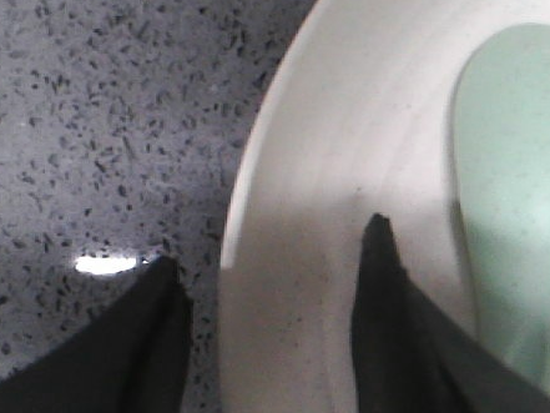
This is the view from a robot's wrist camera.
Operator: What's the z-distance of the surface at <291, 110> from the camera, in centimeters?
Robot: About 12.0cm from the camera.
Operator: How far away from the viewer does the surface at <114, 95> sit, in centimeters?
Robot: 14.4cm or so.
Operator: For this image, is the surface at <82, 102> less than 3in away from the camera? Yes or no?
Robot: no
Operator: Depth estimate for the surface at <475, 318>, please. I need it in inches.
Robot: 5.7in, roughly.
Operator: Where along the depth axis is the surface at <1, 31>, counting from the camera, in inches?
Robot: Roughly 5.6in from the viewpoint.
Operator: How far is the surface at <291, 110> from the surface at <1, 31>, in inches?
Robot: Just about 2.9in.
